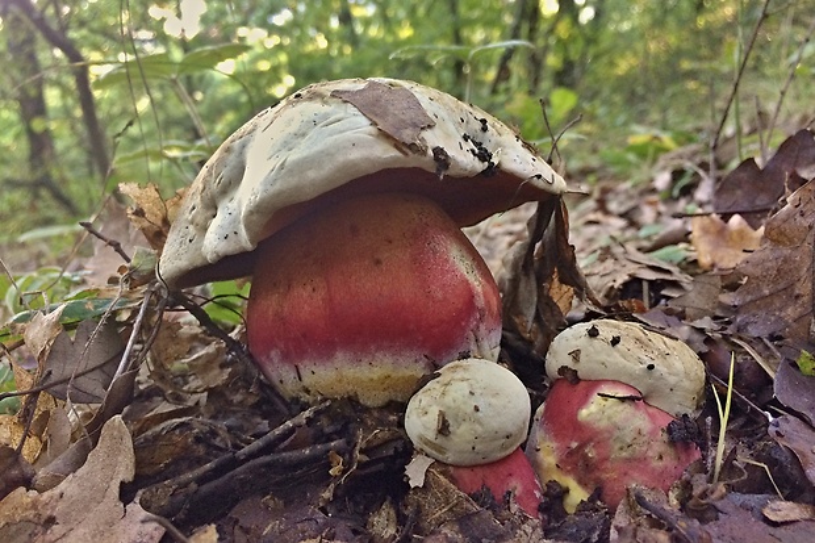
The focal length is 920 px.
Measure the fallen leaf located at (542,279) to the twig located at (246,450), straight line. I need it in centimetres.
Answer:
Around 18.5 cm.
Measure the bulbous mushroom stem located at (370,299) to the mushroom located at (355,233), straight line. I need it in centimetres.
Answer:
Around 3.0 cm.
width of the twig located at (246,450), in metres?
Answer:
Maybe 0.005 m.
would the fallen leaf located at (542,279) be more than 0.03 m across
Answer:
Yep
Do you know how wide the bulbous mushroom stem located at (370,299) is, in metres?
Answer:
Looks like 0.105 m.
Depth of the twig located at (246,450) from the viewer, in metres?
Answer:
It's about 0.377 m away.
